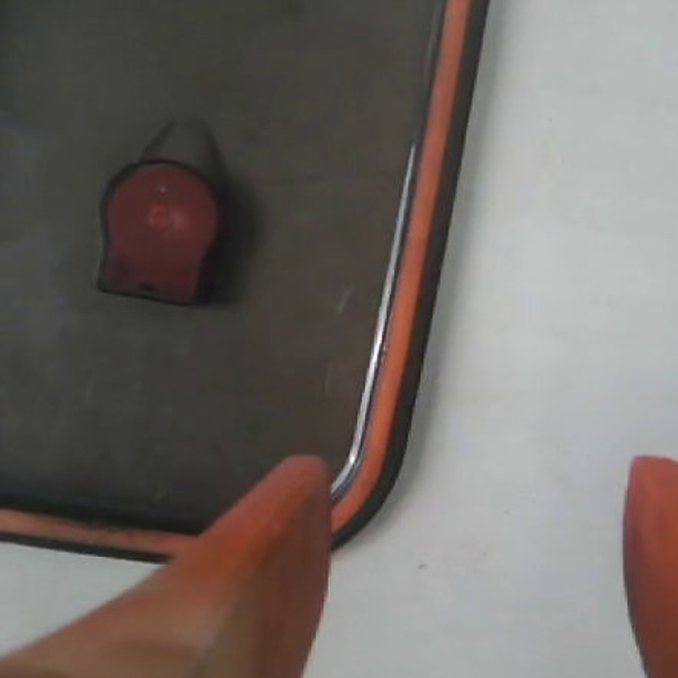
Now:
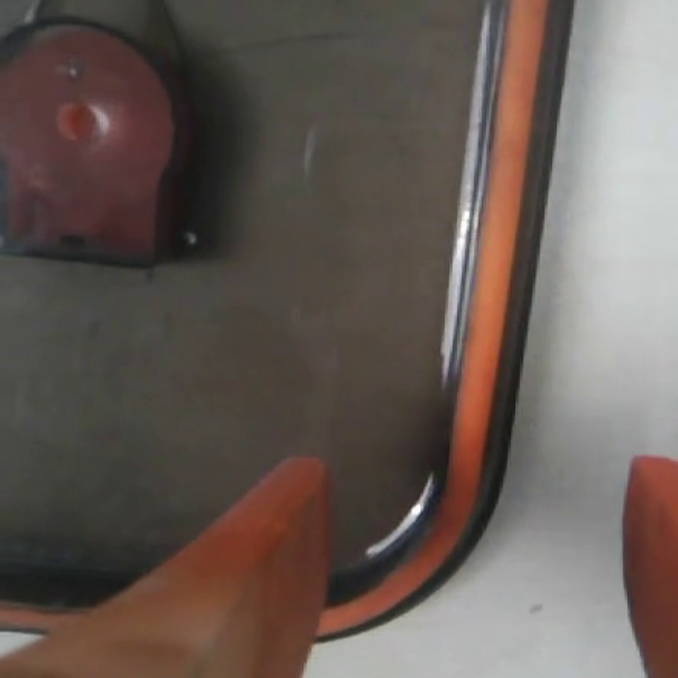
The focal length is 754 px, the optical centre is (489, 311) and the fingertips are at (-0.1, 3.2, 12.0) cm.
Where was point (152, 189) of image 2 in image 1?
[198, 259]
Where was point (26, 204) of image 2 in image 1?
[121, 264]
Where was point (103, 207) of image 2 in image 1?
[168, 268]
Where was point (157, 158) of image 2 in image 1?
[204, 241]
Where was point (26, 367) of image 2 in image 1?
[99, 366]
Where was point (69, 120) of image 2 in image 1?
[155, 216]
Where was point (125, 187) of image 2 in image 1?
[182, 257]
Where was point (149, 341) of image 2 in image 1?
[181, 354]
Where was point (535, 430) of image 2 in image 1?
[429, 431]
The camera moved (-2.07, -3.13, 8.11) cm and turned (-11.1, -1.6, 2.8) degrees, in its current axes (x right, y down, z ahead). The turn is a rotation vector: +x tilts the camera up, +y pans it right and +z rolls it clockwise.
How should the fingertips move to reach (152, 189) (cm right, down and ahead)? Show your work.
Same point in image 1: (198, 259)
Lens distortion: small
Corrected for the turn = (198, 259) rotated by (11.1, 1.6, -2.8) degrees = (208, 124)
Disparity in y = 124 − 189 = -65 px
Pixels from centre = 124 − 311 = -187 px
Depth = (focal length × move down − pixels from centre × move ahead) / disparity = (754 × (-3.13) − (-187) × 8.11) / (-65) = (-2360.02 − (-1516.57)) / (-65) = -843.45 / (-65) = 13.0 cm
Right of the camera = (x − centre x) × depth / focal length = (152 − 489) × 13.0 / 754 = -5.8 cm
Down from the camera = (y − centre y) × depth / focal length = (189 − 311) × 13.0 / 754 = -2.1 cm
From the fingertips = (right, down, depth) − fingertips = (-5.8, -2.1, 13.0) − (-0.1, 3.2, 12.0) = (-5.7, -5.3, 1.0) cm
Between the fingers? no
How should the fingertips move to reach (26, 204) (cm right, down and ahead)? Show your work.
Same point in image 1: (121, 264)
Lens distortion: small
Corrected for the turn = (121, 264) rotated by (11.1, 1.6, -2.8) degrees = (131, 134)
Disparity in x = 131 − 26 = 105 px
Pixels from centre = 131 − 489 = -358 px
Depth = (focal length × move right − pixels from centre × move ahead) / disparity = (754 × (-2.07) − (-358) × 8.11) / 105 = (-1560.78 − (-2903.38)) / 105 = 1342.6 / 105 = 12.8 cm
Right of the camera = (x − centre x) × depth / focal length = (26 − 489) × 12.8 / 754 = -7.9 cm
Down from the camera = (y − centre y) × depth / focal length = (204 − 311) × 12.8 / 754 = -1.8 cm
From the fingertips = (right, down, depth) − fingertips = (-7.9, -1.8, 12.8) − (-0.1, 3.2, 12.0) = (-7.8, -5.0, 0.8) cm
Between the fingers? no
